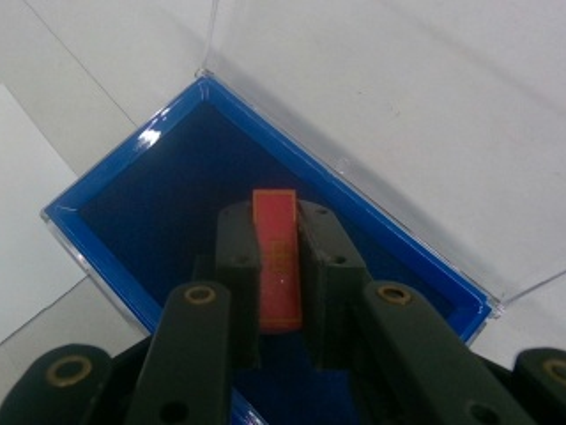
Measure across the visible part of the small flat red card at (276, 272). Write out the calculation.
Actual size ≈ 3.5 cm
Opposite edges: (274, 189), (279, 331)
Apparent size = √((279 − 274)² + (331 − 189)²) = 142 px
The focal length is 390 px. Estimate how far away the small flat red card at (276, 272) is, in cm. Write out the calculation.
Depth = focal length × actual size ÷ apparent size = 390 × 3.5 ÷ 142 = 9.6 cm
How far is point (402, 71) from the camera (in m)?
0.170
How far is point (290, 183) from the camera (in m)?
0.139
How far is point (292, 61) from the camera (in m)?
0.176
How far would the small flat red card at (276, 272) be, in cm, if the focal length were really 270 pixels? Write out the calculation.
Depth = focal length × actual size ÷ apparent size = 270 × 3.5 ÷ 142 = 6.7 cm
